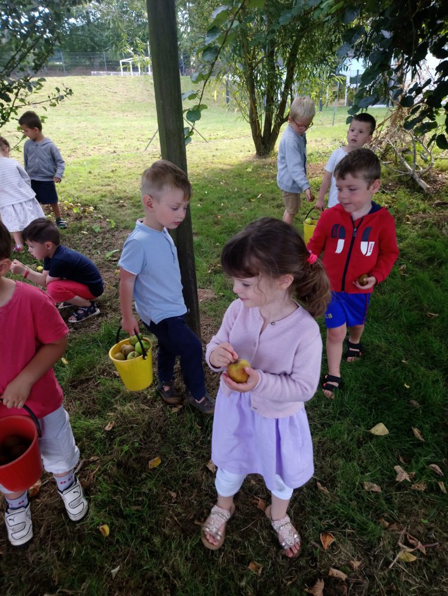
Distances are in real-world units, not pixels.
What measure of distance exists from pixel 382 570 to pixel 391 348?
5.66ft

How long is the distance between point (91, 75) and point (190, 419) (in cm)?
3627

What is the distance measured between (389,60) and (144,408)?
10.4ft

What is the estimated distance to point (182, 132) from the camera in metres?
2.16

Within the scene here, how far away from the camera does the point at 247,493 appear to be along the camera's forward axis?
6.88 ft

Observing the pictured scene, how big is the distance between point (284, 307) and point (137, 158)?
10286 millimetres

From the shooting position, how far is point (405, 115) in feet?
22.3

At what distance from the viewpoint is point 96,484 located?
2154 mm

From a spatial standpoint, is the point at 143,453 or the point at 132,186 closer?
the point at 143,453

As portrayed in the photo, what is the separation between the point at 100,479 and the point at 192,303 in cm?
129

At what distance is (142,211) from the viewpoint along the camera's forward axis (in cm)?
630

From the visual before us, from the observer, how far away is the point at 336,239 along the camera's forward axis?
2473 millimetres

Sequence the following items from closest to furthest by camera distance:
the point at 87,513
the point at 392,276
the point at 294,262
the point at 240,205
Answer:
the point at 294,262, the point at 87,513, the point at 392,276, the point at 240,205

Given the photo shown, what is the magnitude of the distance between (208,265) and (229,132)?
12.8m

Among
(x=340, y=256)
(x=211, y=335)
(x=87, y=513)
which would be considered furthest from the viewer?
(x=211, y=335)

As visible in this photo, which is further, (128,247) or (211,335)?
(211,335)

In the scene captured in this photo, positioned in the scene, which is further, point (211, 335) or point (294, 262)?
point (211, 335)

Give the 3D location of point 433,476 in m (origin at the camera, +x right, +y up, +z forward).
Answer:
(1.27, -1.08, 2.17)

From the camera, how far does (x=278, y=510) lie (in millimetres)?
1826

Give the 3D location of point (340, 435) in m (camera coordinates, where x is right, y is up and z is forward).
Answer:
(0.77, -0.92, 2.39)

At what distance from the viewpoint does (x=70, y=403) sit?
2.71 meters

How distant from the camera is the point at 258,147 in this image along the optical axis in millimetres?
9969

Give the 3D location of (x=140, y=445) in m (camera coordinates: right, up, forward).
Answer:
(-0.55, -0.98, 2.38)
